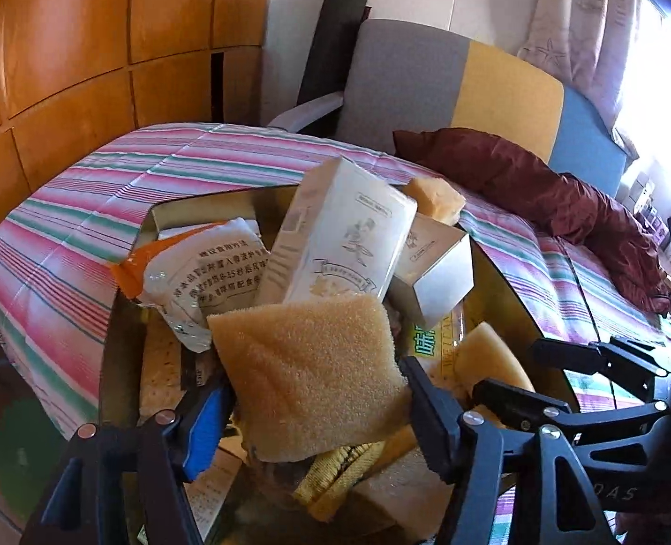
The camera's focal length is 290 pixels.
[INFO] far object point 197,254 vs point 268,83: Point 268,83
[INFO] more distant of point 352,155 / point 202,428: Point 352,155
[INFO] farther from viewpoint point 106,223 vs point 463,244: Point 106,223
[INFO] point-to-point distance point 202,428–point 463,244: 0.160 meters
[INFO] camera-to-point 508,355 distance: 0.139 meters
